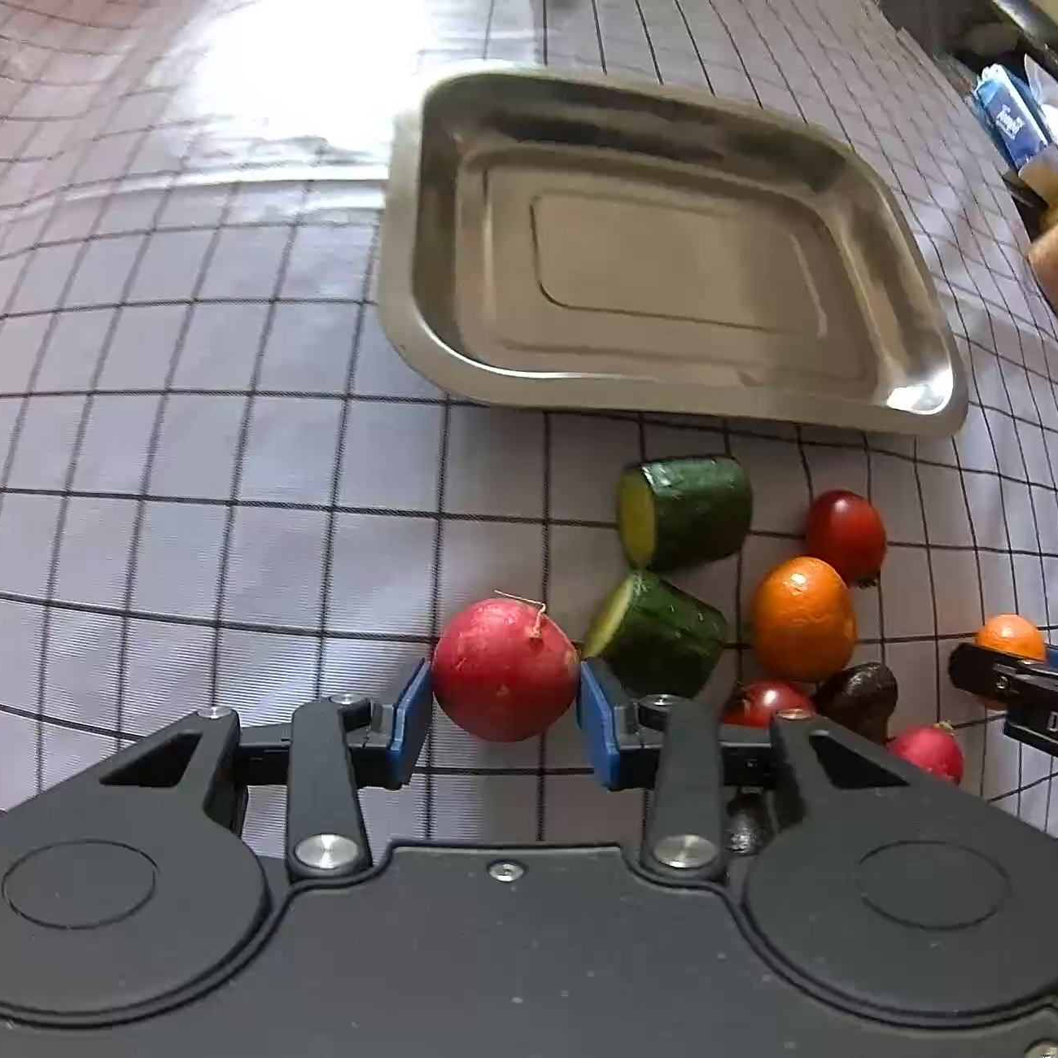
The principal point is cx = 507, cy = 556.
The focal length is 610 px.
Tell me the x, y and z of the loose mandarin as seen from the camera, in inches, with x right, y down, z forward. -> (3.6, 1.1, 6.9)
